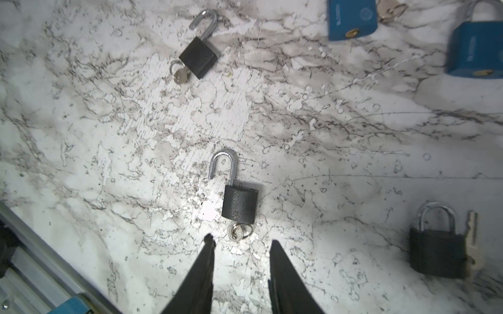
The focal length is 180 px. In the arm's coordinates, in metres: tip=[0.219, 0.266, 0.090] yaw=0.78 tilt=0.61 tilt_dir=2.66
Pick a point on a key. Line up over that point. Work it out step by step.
Key: pixel (237, 233)
Going straight down, the gripper lands at: (257, 218)
Offset right in the picture ≈ -0.019 m
Offset up in the picture ≈ -0.014 m
Picture right, in the arm's axes = (cos(yaw), sin(yaw)) = (cos(0.78), sin(0.78)) = (0.711, 0.703)
Picture up, in the arm's axes = (-sin(yaw), cos(yaw)) = (-0.703, 0.711)
Move = offset right × picture right + offset up × picture up = -0.019 × (0.711, 0.703) + (-0.014) × (-0.703, 0.711) = (-0.004, -0.023) m
Target = tip + move = (0.219, 0.266) + (-0.004, -0.023) = (0.215, 0.243) m
Distance to move = √((-0.004)² + (-0.023)²) = 0.023 m
Already lined up (within 0.02 m)? 0.023 ≥ 0.02, so no
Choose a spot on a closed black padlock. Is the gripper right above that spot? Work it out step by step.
Closed black padlock: pixel (435, 252)
Going straight down, the gripper lands at: (257, 218)
Offset right in the picture ≈ 0.131 m
Offset up in the picture ≈ -0.017 m
Picture right, in the arm's axes = (cos(yaw), sin(yaw)) = (cos(0.78), sin(0.78)) = (0.711, 0.703)
Picture up, in the arm's axes = (-sin(yaw), cos(yaw)) = (-0.703, 0.711)
Move = offset right × picture right + offset up × picture up = 0.131 × (0.711, 0.703) + (-0.017) × (-0.703, 0.711) = (0.105, 0.080) m
Target = tip + move = (0.219, 0.266) + (0.105, 0.080) = (0.324, 0.346) m
Distance to move = √(0.105² + 0.080²) = 0.132 m
Lined up (within 0.02 m)? 0.132 ≥ 0.02, so no
